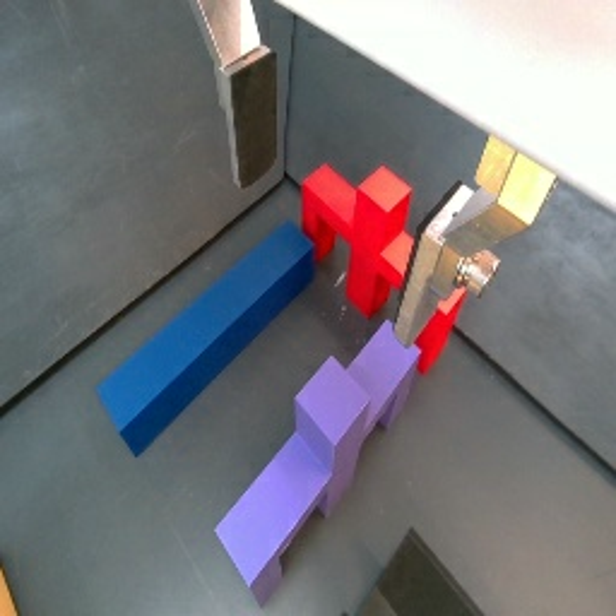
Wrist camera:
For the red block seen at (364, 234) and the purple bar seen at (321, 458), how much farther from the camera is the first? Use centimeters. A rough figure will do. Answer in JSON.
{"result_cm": 9}
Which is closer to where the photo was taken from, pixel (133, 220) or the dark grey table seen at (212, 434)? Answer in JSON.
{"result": "dark grey table seen at (212, 434)"}
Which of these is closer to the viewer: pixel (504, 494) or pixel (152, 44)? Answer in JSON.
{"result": "pixel (504, 494)"}
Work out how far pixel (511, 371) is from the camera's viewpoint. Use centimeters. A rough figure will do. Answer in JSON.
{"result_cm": 32}
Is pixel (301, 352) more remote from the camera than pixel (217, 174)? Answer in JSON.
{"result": false}
